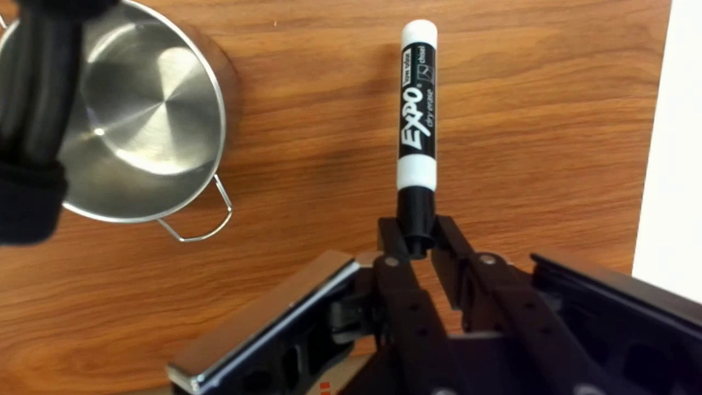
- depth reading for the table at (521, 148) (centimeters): 28.1
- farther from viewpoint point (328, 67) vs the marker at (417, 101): point (328, 67)
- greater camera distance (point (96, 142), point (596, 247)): point (596, 247)
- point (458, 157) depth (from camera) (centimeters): 27.7
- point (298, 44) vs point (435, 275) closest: point (435, 275)
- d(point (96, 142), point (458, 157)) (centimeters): 22.2
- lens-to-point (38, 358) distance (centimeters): 29.3
